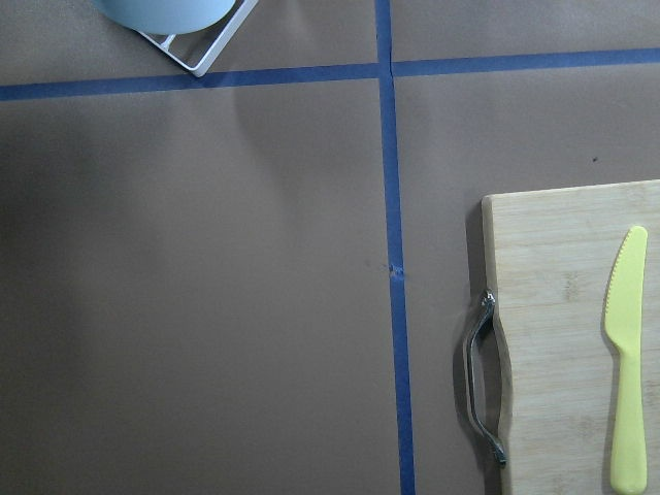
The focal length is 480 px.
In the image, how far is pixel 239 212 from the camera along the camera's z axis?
0.318m

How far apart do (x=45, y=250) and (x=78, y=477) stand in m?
0.154

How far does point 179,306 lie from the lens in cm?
31.9

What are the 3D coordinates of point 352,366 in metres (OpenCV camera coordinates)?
(0.015, 0.078, 0.322)

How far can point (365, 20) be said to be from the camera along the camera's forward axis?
316 millimetres

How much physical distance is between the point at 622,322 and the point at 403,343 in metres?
0.140

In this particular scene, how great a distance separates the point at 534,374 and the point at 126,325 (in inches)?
10.61

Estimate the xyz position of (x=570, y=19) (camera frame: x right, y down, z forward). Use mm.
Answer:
(159, -153, 317)

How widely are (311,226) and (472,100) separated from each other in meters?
0.135

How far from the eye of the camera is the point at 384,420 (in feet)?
1.059

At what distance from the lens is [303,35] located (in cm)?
31.6

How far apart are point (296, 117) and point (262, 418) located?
20.2cm

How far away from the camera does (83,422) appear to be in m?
0.320

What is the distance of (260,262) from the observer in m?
0.319

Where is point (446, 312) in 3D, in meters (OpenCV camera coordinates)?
(0.077, 0.042, 0.321)

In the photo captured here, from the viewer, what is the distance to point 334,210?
0.319m

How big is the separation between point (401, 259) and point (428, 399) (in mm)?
96

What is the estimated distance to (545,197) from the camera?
306 millimetres
